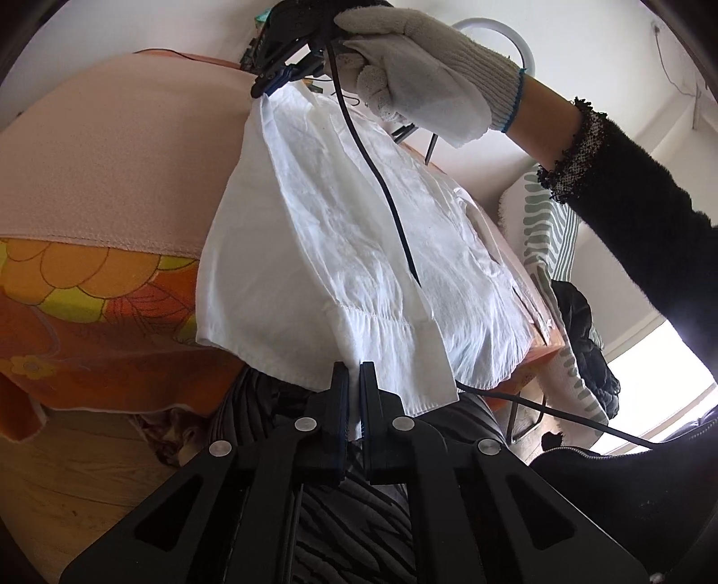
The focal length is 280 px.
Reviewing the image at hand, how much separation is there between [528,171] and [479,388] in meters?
1.01

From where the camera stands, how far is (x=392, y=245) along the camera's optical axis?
0.761 feet

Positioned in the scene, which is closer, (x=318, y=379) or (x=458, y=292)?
(x=318, y=379)

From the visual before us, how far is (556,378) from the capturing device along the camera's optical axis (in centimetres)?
65.4

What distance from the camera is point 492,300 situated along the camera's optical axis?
30.9cm

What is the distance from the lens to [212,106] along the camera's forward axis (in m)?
0.23

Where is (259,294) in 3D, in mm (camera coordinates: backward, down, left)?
(-131, -2, 47)

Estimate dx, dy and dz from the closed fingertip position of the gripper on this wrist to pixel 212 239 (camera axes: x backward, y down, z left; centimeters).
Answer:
(-0.2, -6.6, 7.6)

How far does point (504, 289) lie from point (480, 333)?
7.97 inches

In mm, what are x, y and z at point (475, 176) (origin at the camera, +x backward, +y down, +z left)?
(-872, -446, -451)

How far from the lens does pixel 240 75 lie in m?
0.36

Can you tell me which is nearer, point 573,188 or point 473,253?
point 573,188

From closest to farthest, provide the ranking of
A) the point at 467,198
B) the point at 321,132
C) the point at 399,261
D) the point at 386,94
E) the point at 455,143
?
the point at 386,94
the point at 455,143
the point at 399,261
the point at 321,132
the point at 467,198

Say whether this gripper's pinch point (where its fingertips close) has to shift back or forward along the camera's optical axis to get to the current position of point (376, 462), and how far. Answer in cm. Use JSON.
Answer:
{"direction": "back", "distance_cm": 6.6}

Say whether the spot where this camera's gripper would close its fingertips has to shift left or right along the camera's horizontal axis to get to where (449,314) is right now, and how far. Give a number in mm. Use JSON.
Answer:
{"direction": "right", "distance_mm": 85}

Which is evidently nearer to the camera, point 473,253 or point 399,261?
point 399,261

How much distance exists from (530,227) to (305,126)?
0.93m

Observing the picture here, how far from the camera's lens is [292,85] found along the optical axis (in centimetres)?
31.7

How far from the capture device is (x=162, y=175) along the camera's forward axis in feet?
0.46

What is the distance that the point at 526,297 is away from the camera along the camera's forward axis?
500mm

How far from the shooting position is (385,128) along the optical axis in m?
0.67

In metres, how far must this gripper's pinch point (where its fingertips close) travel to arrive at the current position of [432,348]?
0.07

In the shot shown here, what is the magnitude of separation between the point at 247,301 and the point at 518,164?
1.12 m

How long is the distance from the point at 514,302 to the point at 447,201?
0.22 m

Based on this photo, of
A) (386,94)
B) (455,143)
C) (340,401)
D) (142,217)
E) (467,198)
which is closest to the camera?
(340,401)

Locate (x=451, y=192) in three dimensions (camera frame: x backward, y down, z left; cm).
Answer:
(-50.4, -21.3, -19.9)

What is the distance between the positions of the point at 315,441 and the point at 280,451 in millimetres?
12
